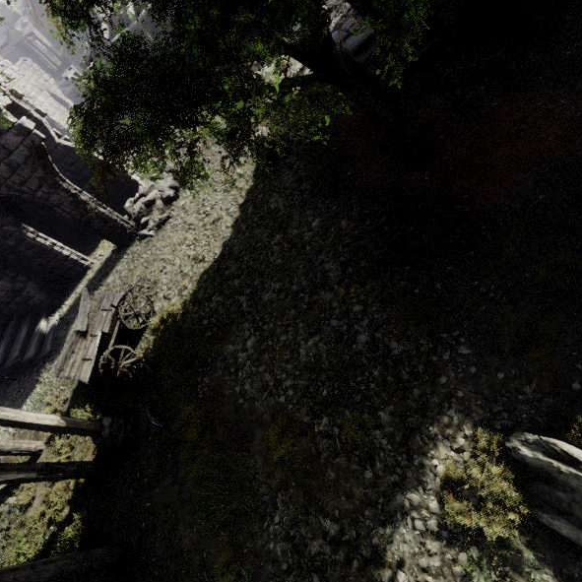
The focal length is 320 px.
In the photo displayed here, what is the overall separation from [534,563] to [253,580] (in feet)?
15.3

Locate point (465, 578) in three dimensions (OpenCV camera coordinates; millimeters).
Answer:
(2502, 4117, 4636)

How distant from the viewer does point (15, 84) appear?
2092 centimetres

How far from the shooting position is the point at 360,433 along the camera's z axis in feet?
20.1

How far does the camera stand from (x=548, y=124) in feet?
23.4

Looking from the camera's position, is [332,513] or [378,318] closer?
[332,513]

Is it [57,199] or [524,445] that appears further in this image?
[57,199]

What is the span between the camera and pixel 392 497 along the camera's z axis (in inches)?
214

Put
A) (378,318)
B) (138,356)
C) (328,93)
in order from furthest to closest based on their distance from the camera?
(138,356) → (378,318) → (328,93)

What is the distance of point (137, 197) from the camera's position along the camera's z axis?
14.5 meters

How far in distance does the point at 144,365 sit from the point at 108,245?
8.06m

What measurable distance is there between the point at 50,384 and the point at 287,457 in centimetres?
1072

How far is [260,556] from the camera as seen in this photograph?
6.19 meters

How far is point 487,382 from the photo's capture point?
18.1 feet

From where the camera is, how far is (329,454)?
6.32 m

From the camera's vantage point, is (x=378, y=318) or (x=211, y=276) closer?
(x=378, y=318)

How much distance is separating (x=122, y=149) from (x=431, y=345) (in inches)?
259

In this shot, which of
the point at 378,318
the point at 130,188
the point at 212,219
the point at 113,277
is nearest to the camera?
the point at 378,318

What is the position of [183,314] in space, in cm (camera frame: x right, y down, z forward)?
(-351, 76, 1035)

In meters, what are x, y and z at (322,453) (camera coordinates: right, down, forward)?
(0.63, 3.24, 6.40)

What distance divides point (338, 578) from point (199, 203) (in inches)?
481

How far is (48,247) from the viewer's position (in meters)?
13.4

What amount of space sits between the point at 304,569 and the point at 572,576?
3.84 metres
